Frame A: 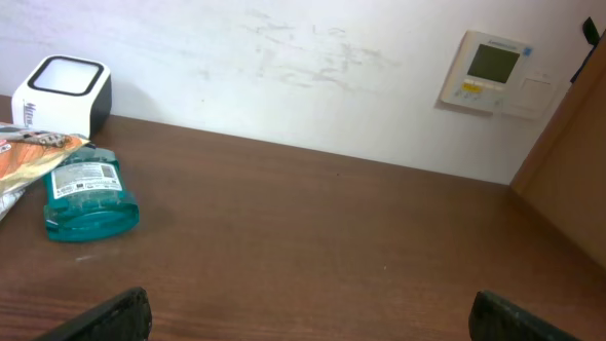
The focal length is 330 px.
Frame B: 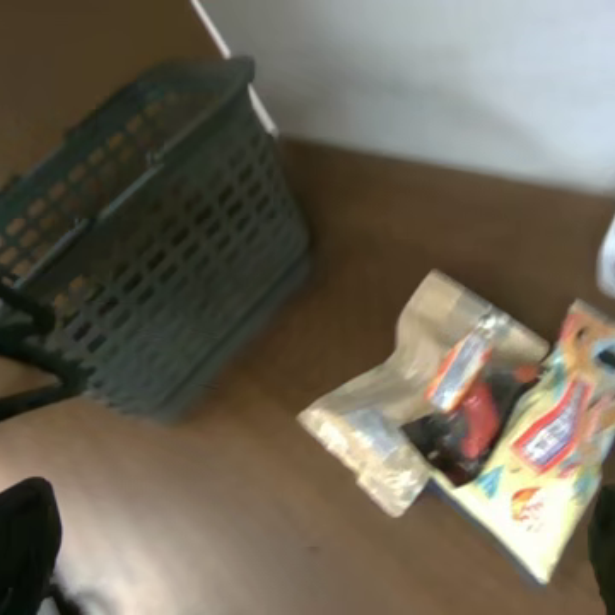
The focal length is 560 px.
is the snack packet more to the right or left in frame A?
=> left
